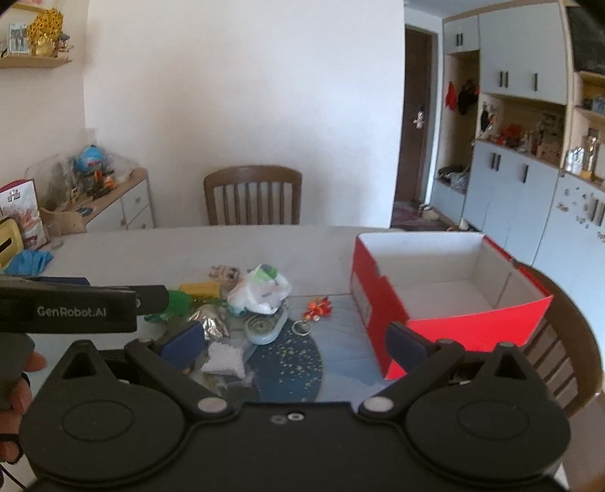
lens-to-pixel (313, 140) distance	1.3 m
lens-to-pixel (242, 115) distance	1.2 m
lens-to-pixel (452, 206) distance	2.6 m
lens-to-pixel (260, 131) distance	1.2 m
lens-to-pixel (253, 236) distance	0.7 m
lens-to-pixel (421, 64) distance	2.3 m
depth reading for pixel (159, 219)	1.4 m
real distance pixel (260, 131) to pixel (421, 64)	2.5 m
